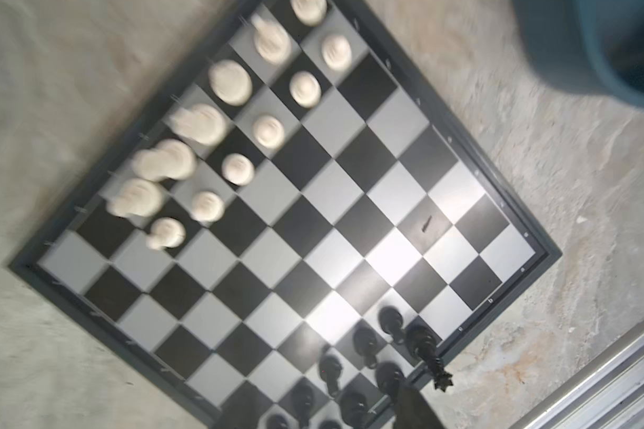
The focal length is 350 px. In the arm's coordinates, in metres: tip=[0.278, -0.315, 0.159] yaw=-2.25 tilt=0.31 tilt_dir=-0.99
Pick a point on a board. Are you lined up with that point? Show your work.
Board: at (376, 216)
Where the gripper would land: (302, 251)
Gap right in the picture ~ 0.047 m
Gap up in the picture ~ 0.020 m
Picture right, in the arm's axes = (cos(yaw), sin(yaw)) = (cos(-2.25), sin(-2.25)) = (-0.628, -0.778)
Picture up, in the arm's axes = (-sin(yaw), cos(yaw)) = (0.778, -0.628)
Move = gap right * picture right + gap up * picture up = 0.047 * (-0.628, -0.778) + 0.020 * (0.778, -0.628) = (-0.014, -0.049) m
Target = tip + move = (0.278, -0.315) + (-0.014, -0.049) = (0.264, -0.364) m
Length of the move = sqrt((-0.014)**2 + (-0.049)**2) = 0.051 m
Lined up (within 0.02 m)? 0.051 >= 0.02, so no
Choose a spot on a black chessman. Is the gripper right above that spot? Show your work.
Black chessman: at (422, 341)
Where the gripper would land: (302, 251)
Gap right in the picture ~ 0.080 m
Gap up in the picture ~ -0.060 m
Picture right, in the arm's axes = (cos(yaw), sin(yaw)) = (cos(-2.25), sin(-2.25)) = (-0.628, -0.778)
Picture up, in the arm's axes = (-sin(yaw), cos(yaw)) = (0.778, -0.628)
Move = gap right * picture right + gap up * picture up = 0.080 * (-0.628, -0.778) + (-0.060) * (0.778, -0.628) = (-0.097, -0.025) m
Target = tip + move = (0.278, -0.315) + (-0.097, -0.025) = (0.181, -0.340) m
Length of the move = sqrt((-0.097)**2 + (-0.025)**2) = 0.100 m
Lined up (within 0.02 m)? 0.100 >= 0.02, so no
